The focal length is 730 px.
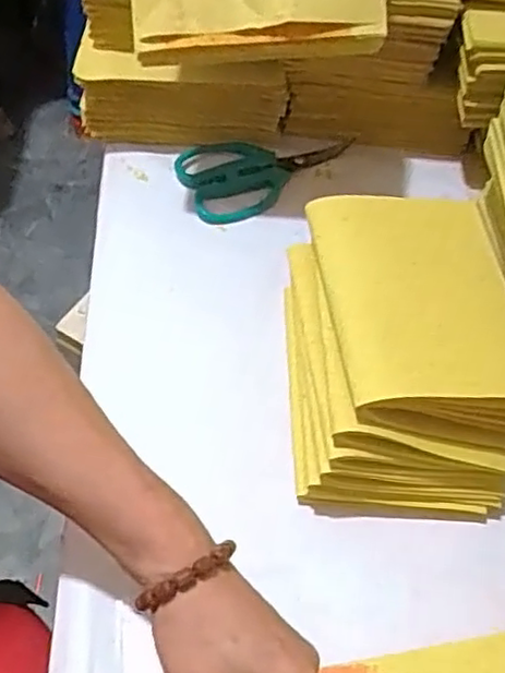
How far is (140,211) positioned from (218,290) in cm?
9.5

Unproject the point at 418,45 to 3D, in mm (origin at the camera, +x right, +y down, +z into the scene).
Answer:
(126, -222, 549)

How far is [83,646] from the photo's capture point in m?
0.378

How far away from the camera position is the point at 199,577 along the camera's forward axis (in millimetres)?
314

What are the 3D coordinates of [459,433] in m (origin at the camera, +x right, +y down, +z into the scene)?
(0.114, 0.053, 0.401)

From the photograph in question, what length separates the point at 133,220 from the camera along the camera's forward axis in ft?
1.950

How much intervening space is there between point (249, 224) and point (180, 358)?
123 mm

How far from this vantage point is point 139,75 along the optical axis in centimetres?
56.3

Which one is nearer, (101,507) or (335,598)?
(101,507)

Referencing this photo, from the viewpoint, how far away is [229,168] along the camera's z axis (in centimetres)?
60.0

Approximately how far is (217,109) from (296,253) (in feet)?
0.599

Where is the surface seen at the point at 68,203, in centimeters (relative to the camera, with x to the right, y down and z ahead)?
(-48.8, -35.3, 191.3)

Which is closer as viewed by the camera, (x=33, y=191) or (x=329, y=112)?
(x=329, y=112)

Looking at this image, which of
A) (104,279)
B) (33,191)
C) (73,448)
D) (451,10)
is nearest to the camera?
(73,448)

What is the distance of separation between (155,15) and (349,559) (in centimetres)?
43.4

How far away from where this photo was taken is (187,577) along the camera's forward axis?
1.021 feet

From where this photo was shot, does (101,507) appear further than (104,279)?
No

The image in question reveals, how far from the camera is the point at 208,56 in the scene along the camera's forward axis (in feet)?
1.575

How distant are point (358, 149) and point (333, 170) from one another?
35 mm

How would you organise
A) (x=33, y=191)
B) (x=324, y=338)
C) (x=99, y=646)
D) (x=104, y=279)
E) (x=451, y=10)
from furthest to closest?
(x=33, y=191) > (x=104, y=279) > (x=451, y=10) > (x=324, y=338) > (x=99, y=646)

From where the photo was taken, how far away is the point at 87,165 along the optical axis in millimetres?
1950

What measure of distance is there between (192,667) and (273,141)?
0.459 m

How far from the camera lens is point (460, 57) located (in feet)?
1.805
